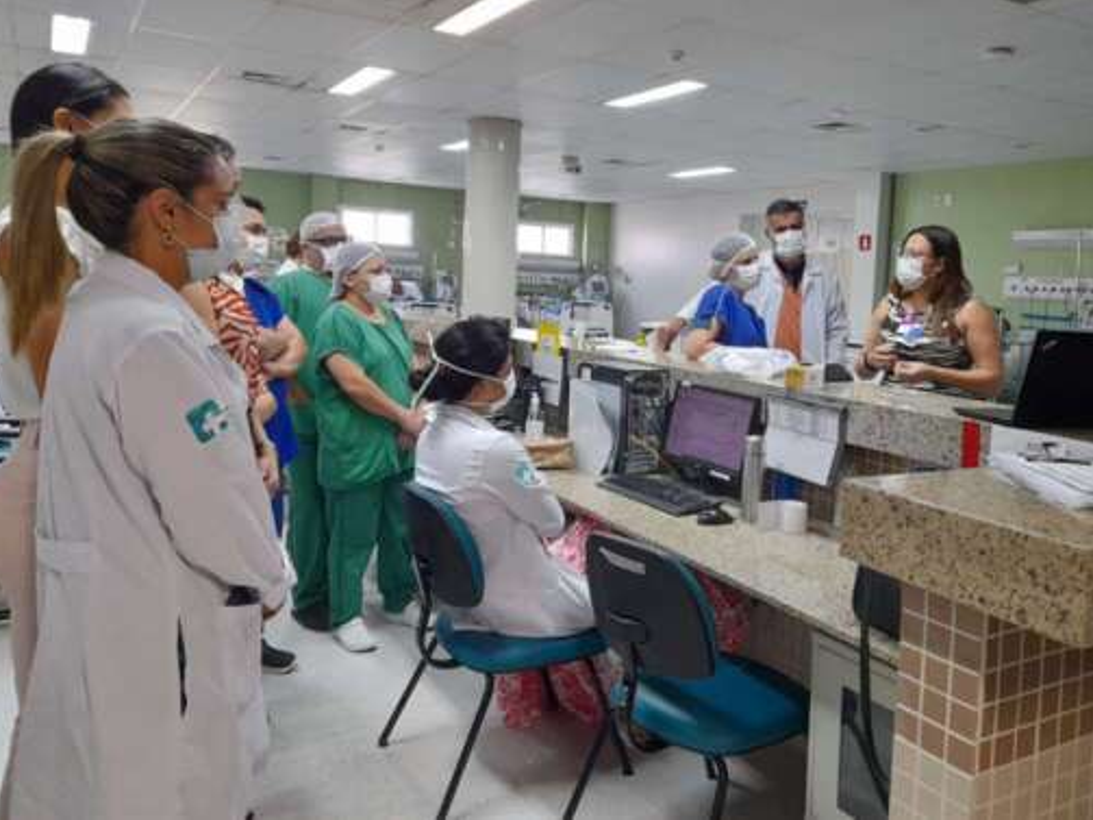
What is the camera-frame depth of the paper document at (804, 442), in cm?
270.7
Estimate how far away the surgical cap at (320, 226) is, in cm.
388.0
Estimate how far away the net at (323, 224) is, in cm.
388.0
